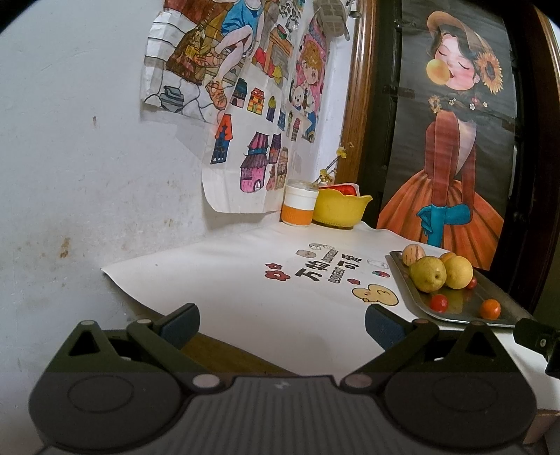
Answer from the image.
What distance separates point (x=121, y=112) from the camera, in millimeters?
roughly 199 millimeters

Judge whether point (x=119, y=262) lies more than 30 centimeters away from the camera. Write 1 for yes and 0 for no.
0

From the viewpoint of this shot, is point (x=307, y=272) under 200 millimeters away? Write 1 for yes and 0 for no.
0

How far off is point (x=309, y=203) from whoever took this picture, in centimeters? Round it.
roughly 63 centimeters

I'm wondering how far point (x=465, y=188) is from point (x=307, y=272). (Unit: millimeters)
roughly 959 millimeters

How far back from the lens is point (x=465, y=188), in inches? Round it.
roughly 35 inches

